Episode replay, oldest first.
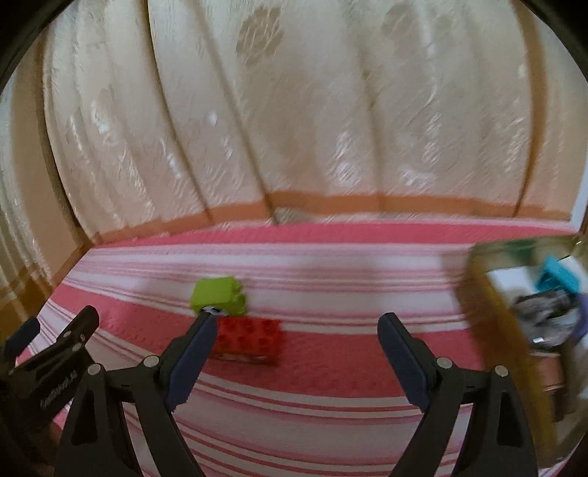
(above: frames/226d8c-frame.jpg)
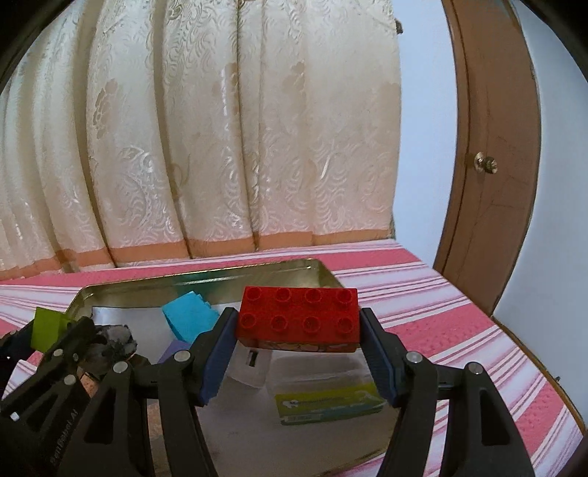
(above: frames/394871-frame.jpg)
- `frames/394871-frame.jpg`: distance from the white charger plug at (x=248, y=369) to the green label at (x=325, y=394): 4.6cm
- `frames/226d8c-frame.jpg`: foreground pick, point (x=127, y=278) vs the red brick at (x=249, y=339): the red brick at (x=249, y=339)
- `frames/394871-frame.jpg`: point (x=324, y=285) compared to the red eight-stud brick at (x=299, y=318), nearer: the red eight-stud brick at (x=299, y=318)
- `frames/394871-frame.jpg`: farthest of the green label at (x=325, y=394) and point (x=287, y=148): point (x=287, y=148)
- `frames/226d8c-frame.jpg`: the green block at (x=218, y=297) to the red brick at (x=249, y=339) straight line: 4.6cm
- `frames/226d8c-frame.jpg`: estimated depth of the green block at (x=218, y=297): 17.6cm
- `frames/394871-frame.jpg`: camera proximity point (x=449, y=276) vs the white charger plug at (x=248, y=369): the white charger plug at (x=248, y=369)
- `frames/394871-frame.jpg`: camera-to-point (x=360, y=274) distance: 31.6cm
